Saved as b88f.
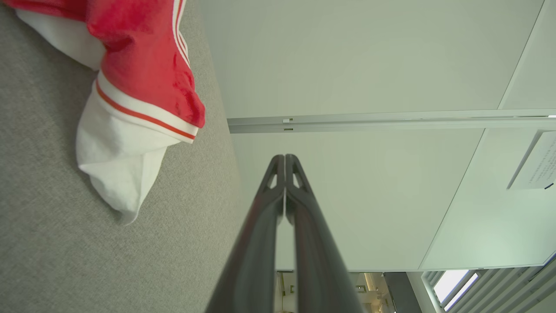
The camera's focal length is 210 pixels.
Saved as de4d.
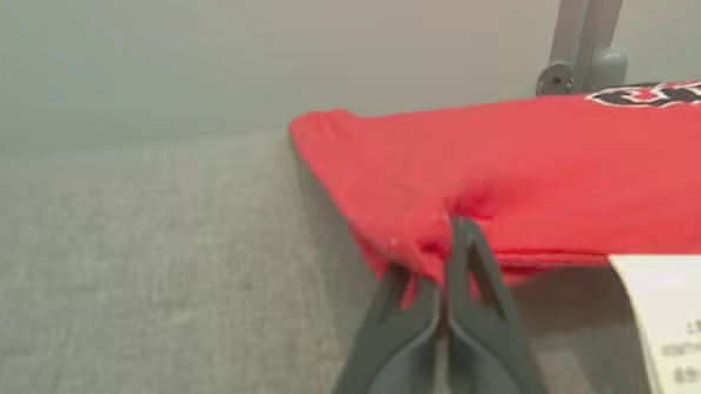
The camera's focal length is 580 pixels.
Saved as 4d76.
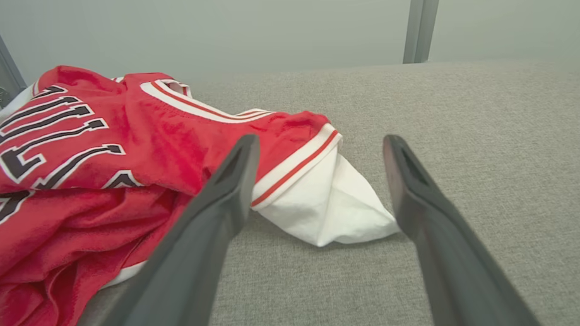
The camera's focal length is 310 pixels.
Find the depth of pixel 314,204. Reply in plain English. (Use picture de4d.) That's 162mm.
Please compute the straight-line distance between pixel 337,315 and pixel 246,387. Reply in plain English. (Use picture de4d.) 25mm
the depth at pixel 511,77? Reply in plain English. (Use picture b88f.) 526mm from the camera.
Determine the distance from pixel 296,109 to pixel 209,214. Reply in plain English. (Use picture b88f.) Close to 450mm.
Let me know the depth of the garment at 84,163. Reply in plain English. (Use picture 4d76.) I'd estimate 183mm.
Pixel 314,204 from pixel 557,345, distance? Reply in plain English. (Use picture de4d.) About 75mm.
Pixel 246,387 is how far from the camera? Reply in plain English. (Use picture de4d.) It's 116mm away.
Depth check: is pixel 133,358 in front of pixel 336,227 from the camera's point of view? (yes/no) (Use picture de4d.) yes
